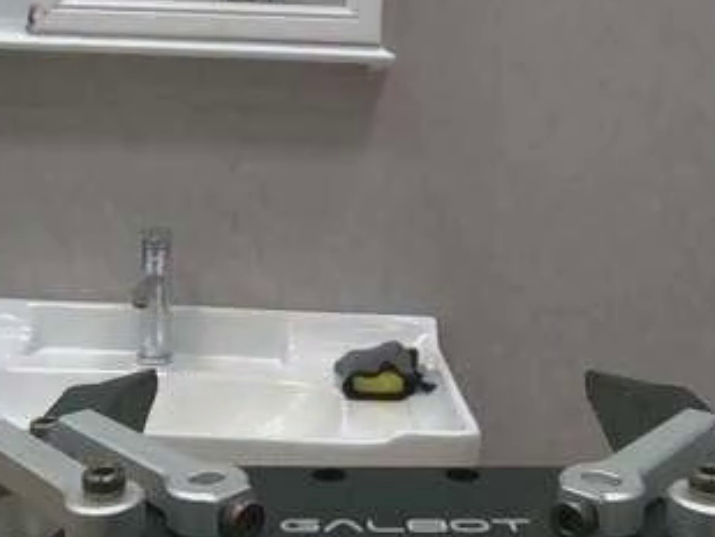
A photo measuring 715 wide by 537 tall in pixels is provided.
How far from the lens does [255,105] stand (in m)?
1.325

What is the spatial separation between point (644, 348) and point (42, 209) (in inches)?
36.63

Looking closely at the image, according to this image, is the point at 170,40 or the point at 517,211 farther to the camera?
the point at 517,211

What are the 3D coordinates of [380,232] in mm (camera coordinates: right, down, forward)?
(34, -56, 1360)

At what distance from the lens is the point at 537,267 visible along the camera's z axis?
137.6 centimetres

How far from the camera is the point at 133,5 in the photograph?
46.90 inches

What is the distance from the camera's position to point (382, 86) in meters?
1.328

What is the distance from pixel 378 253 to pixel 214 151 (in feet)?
0.947

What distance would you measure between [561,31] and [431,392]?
0.576 m

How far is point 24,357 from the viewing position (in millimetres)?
1296

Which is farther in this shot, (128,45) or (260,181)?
(260,181)

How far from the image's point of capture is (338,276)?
1368 mm

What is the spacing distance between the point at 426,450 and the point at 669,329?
25.31 inches

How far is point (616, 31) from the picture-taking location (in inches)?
52.22

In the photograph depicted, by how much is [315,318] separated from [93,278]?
13.35 inches

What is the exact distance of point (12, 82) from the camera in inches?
51.52

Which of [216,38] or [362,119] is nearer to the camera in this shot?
[216,38]

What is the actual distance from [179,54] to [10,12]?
297mm

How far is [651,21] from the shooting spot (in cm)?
132.6

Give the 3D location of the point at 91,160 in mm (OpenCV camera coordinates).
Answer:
(-397, -161, 1329)

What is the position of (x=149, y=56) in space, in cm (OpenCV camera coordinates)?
(-30.8, -31.4, 130.7)
